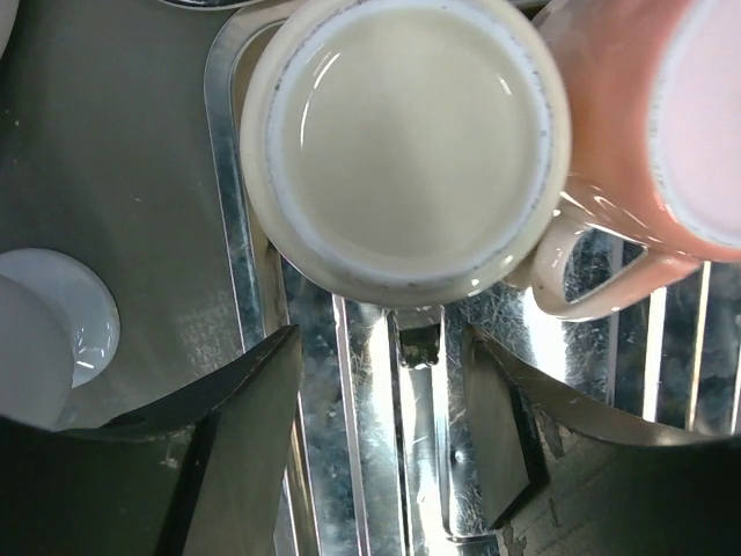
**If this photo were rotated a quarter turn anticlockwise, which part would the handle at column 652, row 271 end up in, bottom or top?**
top

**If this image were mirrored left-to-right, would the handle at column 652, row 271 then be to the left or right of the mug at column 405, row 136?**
left

